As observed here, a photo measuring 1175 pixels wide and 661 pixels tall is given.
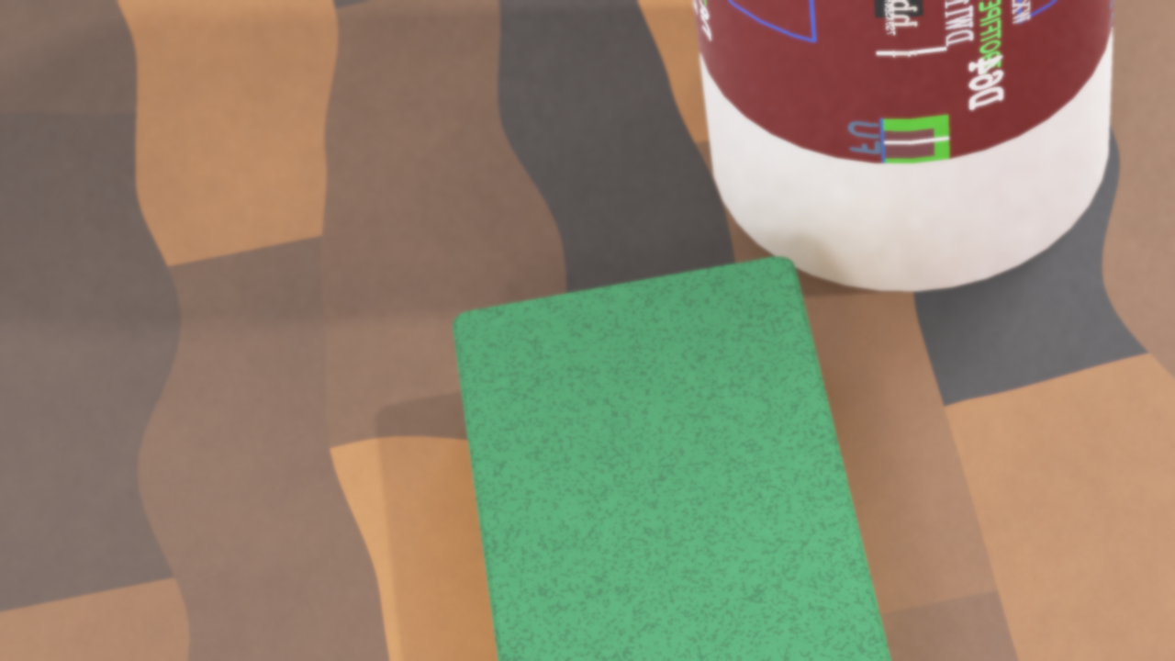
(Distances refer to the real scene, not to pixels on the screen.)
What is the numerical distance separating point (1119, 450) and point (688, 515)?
9.6 cm

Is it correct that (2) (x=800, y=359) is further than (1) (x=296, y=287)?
No

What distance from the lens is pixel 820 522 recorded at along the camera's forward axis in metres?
0.540

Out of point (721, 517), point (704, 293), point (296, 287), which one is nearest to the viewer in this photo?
point (721, 517)

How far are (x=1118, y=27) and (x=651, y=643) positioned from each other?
21.1 centimetres

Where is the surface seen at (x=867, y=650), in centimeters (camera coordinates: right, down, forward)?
(5.1, 5.8, 52.1)

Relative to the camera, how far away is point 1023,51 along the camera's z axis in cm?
56.5

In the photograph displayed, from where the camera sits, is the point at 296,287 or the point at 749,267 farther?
the point at 296,287

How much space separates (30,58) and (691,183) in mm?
168

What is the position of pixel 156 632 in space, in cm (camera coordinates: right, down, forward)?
(-8.7, 6.1, 57.8)

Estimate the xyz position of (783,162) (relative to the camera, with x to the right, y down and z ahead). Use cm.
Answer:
(4.1, -3.5, 59.6)

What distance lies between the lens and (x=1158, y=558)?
562 mm

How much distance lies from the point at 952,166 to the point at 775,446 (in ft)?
0.243

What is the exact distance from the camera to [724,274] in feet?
1.909

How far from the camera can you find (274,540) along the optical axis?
0.589m

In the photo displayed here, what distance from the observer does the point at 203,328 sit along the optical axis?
629 millimetres

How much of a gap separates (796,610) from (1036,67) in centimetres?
12.3

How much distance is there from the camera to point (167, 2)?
0.697 m

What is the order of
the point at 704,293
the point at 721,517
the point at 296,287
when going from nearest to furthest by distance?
the point at 721,517
the point at 704,293
the point at 296,287

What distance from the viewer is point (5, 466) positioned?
2.001 feet

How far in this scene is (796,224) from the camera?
609 millimetres

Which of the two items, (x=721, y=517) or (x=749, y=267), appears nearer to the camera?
(x=721, y=517)

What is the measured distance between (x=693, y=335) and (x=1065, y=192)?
0.093 m
